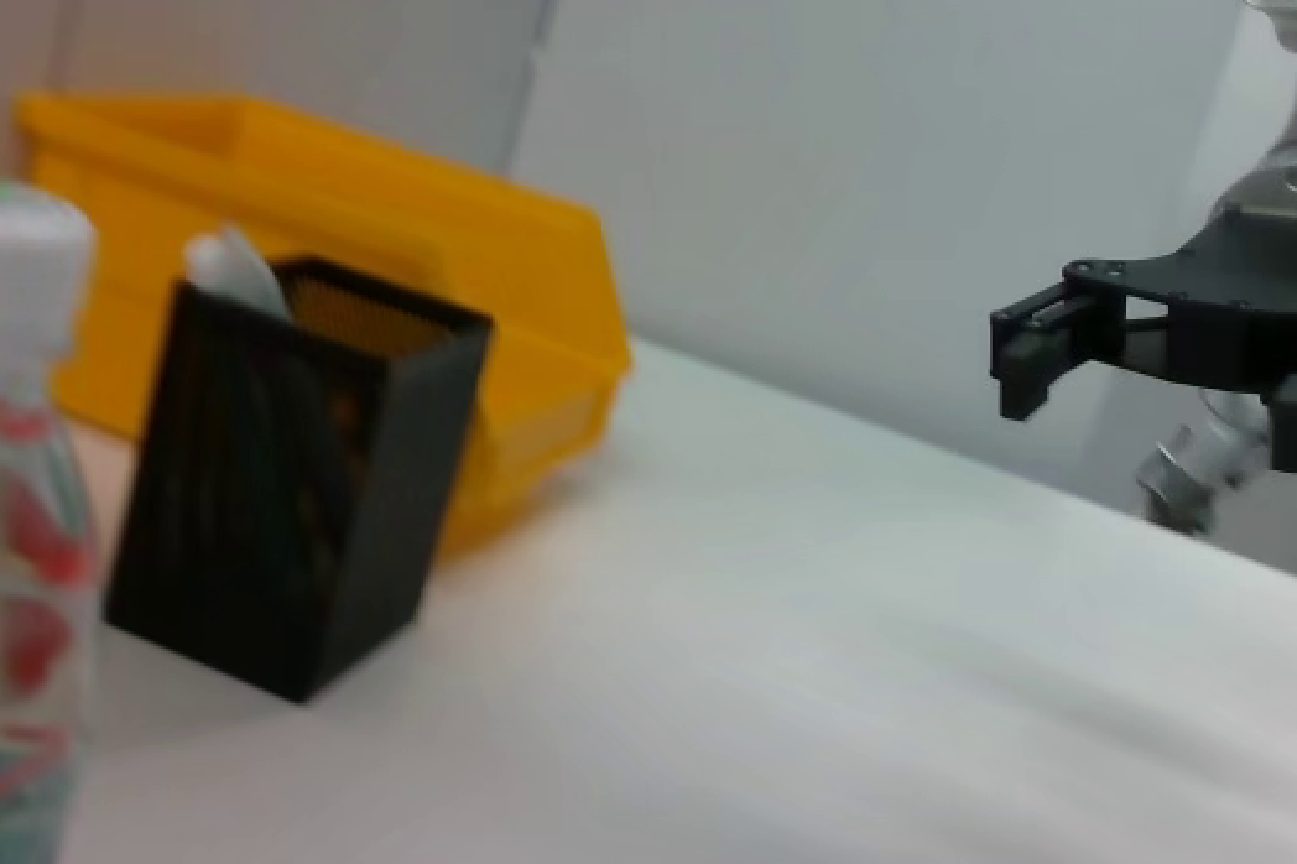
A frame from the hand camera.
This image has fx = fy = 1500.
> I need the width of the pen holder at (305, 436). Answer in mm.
96 mm
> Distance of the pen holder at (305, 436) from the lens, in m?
0.434 m
